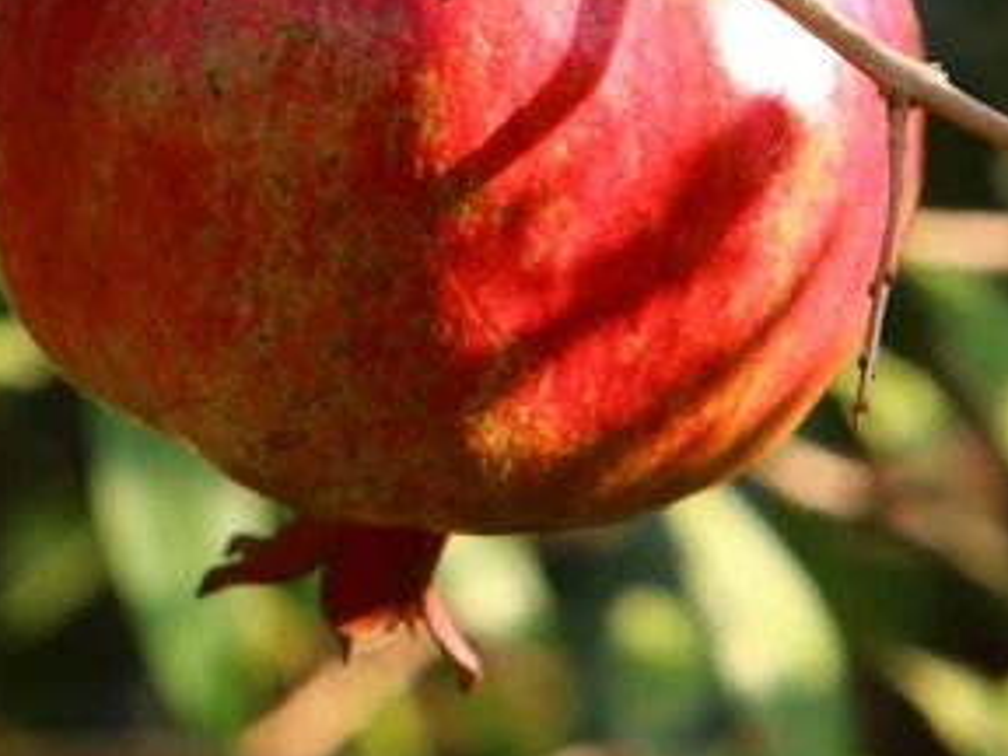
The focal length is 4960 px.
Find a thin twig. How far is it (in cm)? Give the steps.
Pixel: (883, 253)
Endpoints: (859, 428), (904, 99)
Span in pixels = √((904 - 859)² + (428 - 99)²) = 332 px
True span ≈ 2.7 cm
Depth = focal length × true span / span in pixels = 4960 × 2.7 / 332 = 40.3 cm
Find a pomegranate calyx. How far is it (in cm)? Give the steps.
Pixel: (358, 582)
Endpoints: (229, 540), (481, 659)
Span in pixels = √((481 - 229)² + (659 - 540)²) = 279 px
True span ≈ 2.7 cm
Depth = focal length × true span / span in pixels = 4960 × 2.7 / 279 = 48.0 cm
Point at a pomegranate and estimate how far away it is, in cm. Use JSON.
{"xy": [414, 166], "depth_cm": 42.0}
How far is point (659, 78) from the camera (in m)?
0.427
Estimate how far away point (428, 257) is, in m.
0.424
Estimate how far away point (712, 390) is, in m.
0.441
